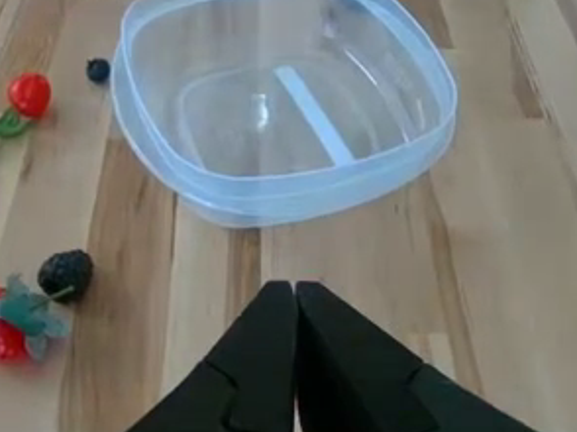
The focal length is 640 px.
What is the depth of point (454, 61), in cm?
42.4
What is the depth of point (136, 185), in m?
0.348
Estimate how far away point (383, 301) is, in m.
0.310
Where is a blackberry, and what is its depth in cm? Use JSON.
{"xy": [65, 273], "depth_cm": 29.3}
